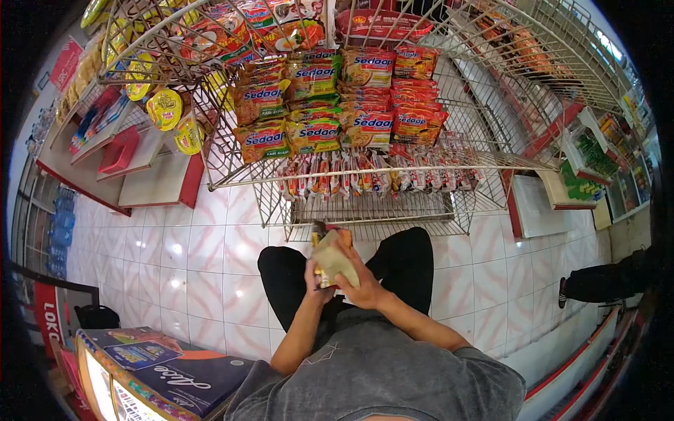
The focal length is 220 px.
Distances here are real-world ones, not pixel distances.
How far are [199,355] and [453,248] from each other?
4.850ft

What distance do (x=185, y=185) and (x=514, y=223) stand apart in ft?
7.28

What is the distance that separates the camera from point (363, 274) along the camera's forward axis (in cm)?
41.2

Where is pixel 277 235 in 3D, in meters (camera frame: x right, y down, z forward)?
(-0.332, 0.114, 1.169)

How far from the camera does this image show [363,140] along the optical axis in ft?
1.67

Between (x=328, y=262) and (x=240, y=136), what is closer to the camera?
(x=328, y=262)

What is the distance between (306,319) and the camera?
1.391 feet

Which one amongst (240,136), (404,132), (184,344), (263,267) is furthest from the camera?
(184,344)

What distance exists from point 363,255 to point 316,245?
27.38 inches

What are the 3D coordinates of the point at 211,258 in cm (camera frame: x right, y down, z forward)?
(-75.3, 25.8, 111.5)

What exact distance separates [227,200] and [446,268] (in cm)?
136.9

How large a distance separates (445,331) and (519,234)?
122.2cm

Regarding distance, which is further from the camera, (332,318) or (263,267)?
(263,267)

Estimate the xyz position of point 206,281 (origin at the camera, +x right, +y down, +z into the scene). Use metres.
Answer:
(-0.779, 0.395, 1.068)

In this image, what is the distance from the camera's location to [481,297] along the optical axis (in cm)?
99.0

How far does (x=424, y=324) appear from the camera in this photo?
15.09 inches

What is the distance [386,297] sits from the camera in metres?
0.41

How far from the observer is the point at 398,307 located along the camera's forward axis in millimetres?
397

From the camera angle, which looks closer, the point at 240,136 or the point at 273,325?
the point at 240,136

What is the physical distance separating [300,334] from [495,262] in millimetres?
1260

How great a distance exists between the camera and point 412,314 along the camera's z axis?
393mm

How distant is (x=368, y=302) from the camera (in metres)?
0.40

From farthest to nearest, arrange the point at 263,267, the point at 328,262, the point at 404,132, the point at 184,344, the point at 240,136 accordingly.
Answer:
the point at 184,344, the point at 263,267, the point at 404,132, the point at 240,136, the point at 328,262
